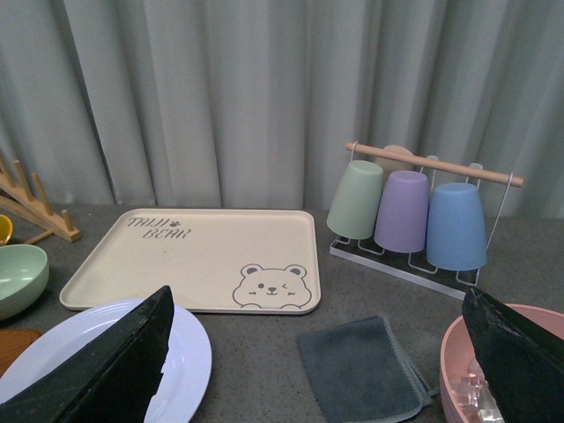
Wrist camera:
Distance from the cup rack @ (430, 163) to the spot at (177, 125)? If it isn't there, say "skip". 45.4 cm.
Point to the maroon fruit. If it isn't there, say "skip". skip
Point to the plate, then give the depth in centimeters. If it isn't there, say "skip". (189, 348), 40.9 cm
